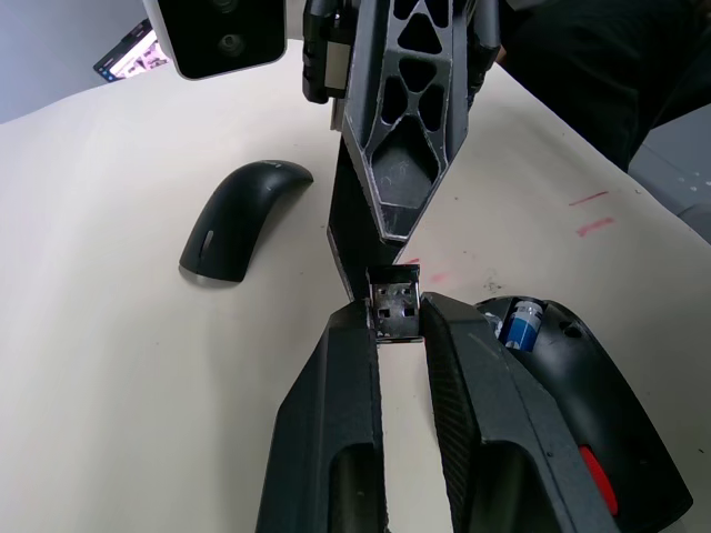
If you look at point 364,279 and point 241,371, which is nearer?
point 364,279

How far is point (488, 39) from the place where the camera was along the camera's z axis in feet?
0.38

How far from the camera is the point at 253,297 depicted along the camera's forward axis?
0.28m

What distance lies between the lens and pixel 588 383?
161mm

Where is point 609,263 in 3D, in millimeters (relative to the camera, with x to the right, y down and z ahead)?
(129, -1, 220)

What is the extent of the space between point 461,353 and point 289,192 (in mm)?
253

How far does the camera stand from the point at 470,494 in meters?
0.07

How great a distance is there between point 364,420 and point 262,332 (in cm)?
20.2

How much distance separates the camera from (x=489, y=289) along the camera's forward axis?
0.23 meters

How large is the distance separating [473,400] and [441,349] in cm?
1.7

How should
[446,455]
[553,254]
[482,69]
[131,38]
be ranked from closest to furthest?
1. [446,455]
2. [482,69]
3. [553,254]
4. [131,38]

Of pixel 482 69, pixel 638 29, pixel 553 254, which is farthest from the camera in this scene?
pixel 638 29

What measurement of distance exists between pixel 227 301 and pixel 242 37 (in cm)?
17.7

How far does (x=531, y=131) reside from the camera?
0.30 metres

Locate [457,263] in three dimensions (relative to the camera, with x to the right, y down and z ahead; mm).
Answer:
(57, -1, 246)

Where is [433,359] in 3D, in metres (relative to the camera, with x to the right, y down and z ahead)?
(0.016, 0.019, 0.088)

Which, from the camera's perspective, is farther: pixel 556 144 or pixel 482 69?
pixel 556 144

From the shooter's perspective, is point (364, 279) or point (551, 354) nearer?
point (364, 279)

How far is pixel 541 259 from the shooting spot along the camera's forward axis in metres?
0.23

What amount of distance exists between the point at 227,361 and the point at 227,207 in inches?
3.97

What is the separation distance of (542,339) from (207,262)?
0.679 ft

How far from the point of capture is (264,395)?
22.4 cm

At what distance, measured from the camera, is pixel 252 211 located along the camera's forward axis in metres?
0.28
